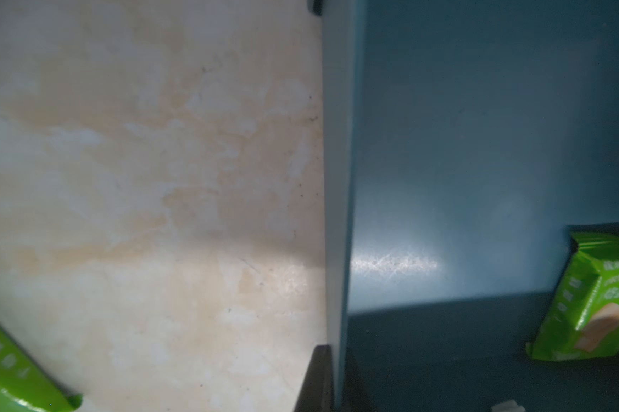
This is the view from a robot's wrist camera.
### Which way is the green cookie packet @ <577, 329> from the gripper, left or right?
right

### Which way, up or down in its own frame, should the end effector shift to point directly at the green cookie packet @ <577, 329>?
down

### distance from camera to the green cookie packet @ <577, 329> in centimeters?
12.8 centimetres

